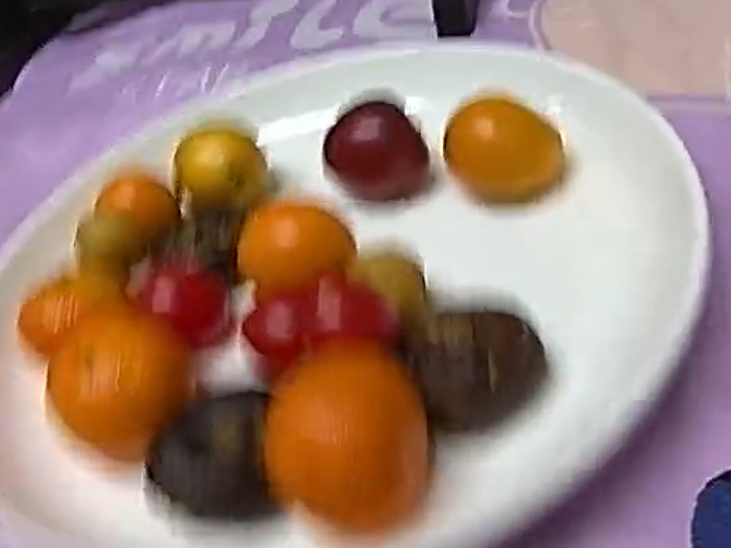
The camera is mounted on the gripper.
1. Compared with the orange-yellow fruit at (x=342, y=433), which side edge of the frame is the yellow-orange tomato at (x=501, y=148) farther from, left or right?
left
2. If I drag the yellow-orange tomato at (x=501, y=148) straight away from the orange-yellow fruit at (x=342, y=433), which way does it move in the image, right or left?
right
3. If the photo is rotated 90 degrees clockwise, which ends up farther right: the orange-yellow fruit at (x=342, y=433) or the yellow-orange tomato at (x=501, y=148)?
the yellow-orange tomato
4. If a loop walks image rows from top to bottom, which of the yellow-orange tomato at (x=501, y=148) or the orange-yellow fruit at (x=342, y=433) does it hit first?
the yellow-orange tomato
